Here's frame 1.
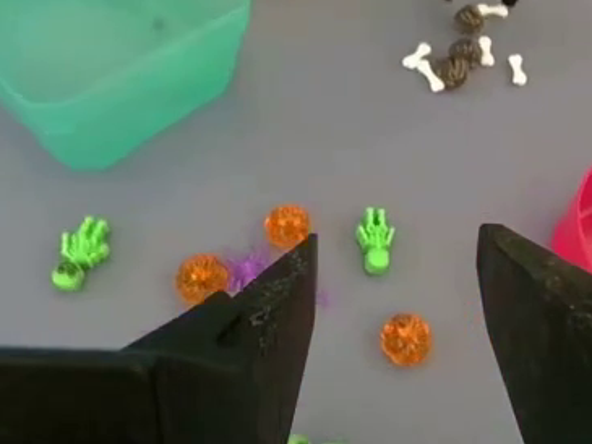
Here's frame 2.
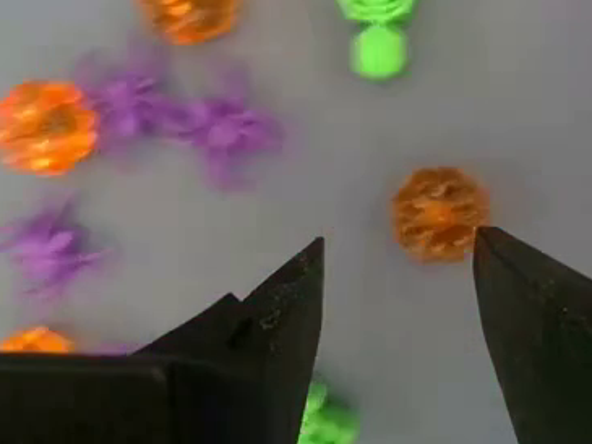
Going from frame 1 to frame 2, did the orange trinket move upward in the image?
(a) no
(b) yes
b
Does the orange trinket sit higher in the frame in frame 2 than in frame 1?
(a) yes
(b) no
a
